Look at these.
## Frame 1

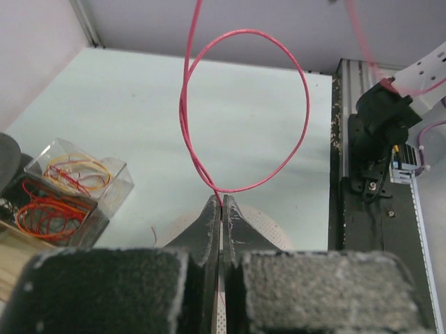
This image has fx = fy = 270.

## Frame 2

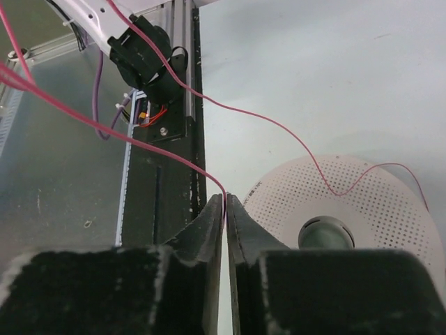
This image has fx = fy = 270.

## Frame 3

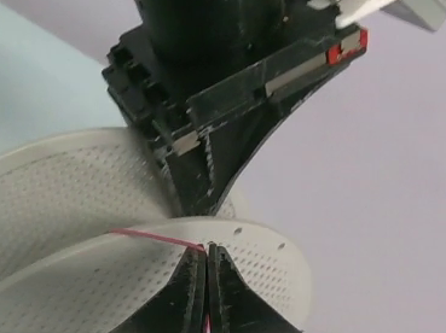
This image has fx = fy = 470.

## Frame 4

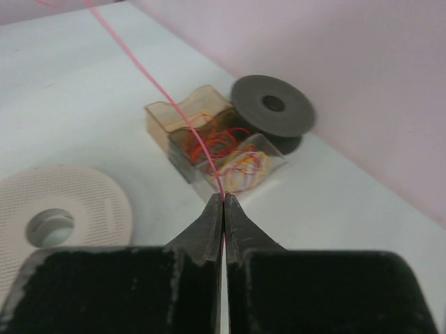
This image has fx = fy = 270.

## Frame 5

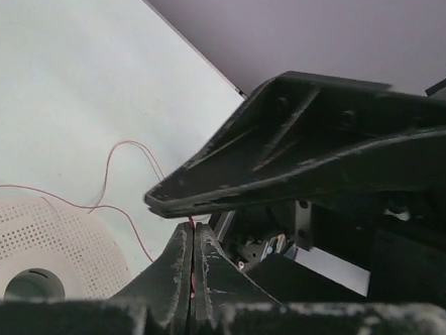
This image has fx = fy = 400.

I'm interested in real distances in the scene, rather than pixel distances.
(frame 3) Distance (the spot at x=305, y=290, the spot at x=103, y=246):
4.2 inches
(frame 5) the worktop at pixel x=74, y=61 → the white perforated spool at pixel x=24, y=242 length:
12.1 inches
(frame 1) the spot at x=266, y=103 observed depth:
24.9 inches
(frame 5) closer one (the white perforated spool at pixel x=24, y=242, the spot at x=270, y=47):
the white perforated spool at pixel x=24, y=242
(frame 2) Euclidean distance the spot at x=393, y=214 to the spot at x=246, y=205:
5.9 inches
